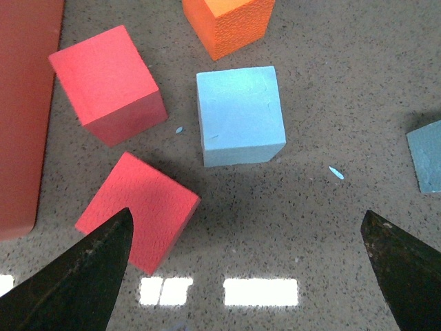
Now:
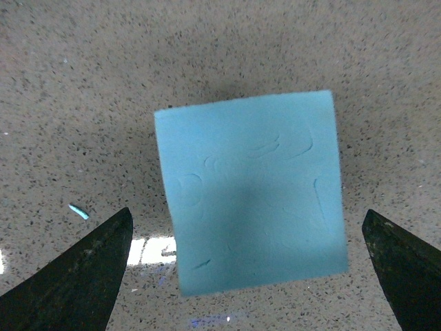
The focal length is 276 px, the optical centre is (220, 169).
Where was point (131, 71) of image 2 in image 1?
[371, 72]
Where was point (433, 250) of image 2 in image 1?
on the gripper
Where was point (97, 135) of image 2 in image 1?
[348, 116]
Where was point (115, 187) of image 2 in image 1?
[362, 157]
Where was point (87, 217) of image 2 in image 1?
[342, 178]
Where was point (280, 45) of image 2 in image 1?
out of view
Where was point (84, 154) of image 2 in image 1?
[339, 129]
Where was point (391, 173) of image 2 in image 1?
out of view
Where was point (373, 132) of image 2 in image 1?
out of view
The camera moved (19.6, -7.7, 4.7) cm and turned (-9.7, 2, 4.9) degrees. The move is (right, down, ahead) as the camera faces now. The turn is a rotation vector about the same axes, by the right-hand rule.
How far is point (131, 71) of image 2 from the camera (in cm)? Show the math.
In image 1: (371, 72)
Lens distortion: small
Without the rotation = (371, 72) rotated by (9.7, -2, -4.9) degrees = (359, 5)
Disparity in x = 359 - 131 = 228 px
Pixels from centre = 359 - 220 = 139 px
Depth = (focal length * move right - pixels from centre * move ahead) / disparity = (276 * 19.6 - 139 * 4.7) / 228 = (5409.6 - 653.3) / 228 = 4756.3 / 228 = 20.9 cm
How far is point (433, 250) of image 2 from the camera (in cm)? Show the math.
In image 1: it moves with the camera, so can't triangulate
Estimated depth: about 7.7 cm
